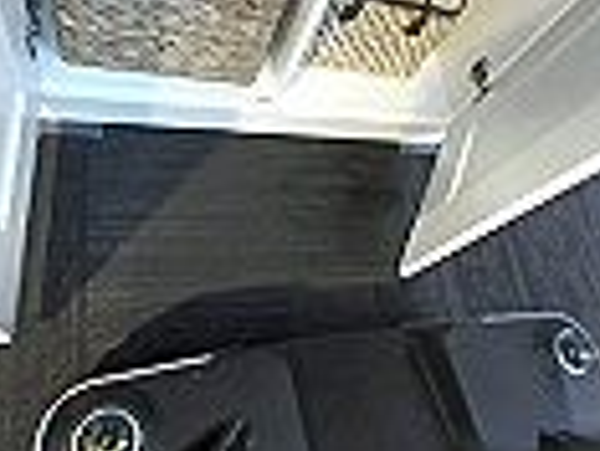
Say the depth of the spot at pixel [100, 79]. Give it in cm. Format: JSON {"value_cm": 74}
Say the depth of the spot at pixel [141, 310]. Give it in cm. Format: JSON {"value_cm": 70}
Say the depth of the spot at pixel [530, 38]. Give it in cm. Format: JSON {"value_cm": 80}
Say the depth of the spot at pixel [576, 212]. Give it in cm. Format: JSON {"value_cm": 110}
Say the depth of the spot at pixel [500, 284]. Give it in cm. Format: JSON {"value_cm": 95}
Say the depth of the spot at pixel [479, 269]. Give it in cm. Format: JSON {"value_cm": 95}
